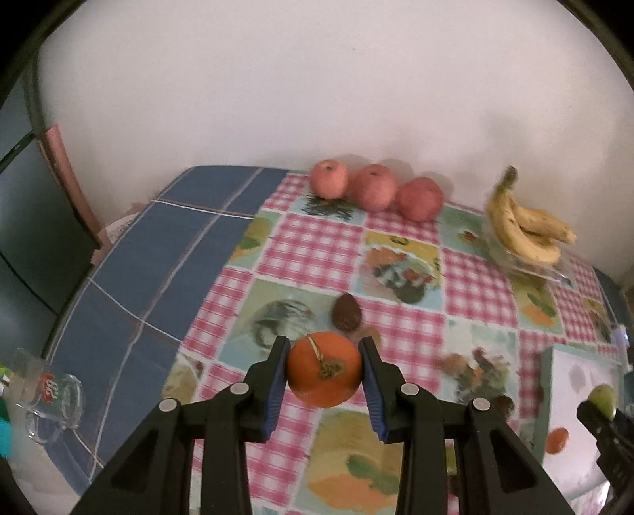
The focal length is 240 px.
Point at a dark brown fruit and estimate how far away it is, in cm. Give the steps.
Position in the image: (346, 310)
Endpoints: (346, 293), (346, 332)
Span in pixels = 332 - 293 = 39 px
Real span ≈ 4.2 cm
Depth = focal length · real span / span in pixels = 240 · 4.2 / 39 = 25.8 cm
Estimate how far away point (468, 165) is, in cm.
34.5
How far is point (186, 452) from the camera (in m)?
0.055
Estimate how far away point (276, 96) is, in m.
0.350
